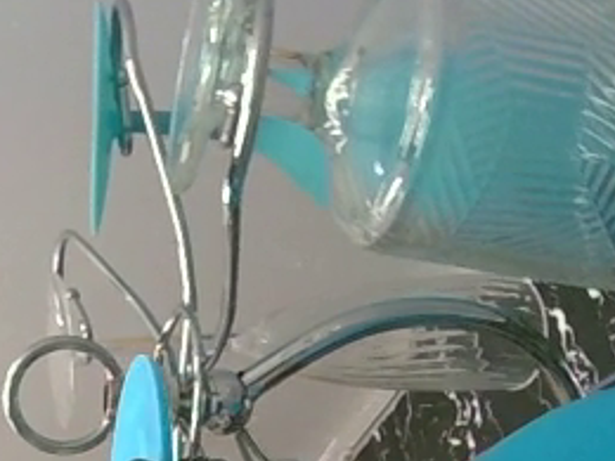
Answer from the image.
**does the camera sit more than 11 cm from the spot at pixel [460, 225]
Reply YES or NO.**
YES.

**Tell me the distance from the viewpoint to the spot at pixel [232, 384]. Give it in centimetres. Digits only.**
26.8

**What's the length of the vector from the spot at pixel [232, 384] to the spot at pixel [460, 225]? Give it in centimetres. Digits only.**
9.3

**i need the depth for the spot at pixel [443, 228]
Give it in centimetres. Digits only.**
20.8

**Check whether the distance from the camera to the spot at pixel [606, 83] is below 10 cm. Reply YES or NO.**
NO.

**How much distance separates the camera from the spot at pixel [240, 391]? Give it in centimetres. Digits only.**
26.8

**Distance of the spot at pixel [587, 315] from camera < 100 cm? Reply YES or NO.**
YES.

